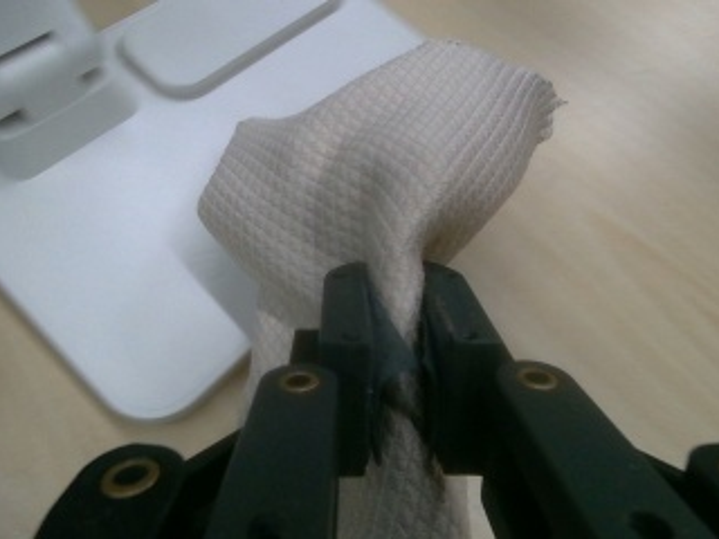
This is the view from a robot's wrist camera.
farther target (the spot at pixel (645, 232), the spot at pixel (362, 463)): The spot at pixel (645, 232).
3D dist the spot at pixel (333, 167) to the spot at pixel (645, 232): 15 cm.
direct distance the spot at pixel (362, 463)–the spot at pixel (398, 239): 4 cm.
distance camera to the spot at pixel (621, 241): 19 cm.
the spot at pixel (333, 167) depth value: 10 cm.
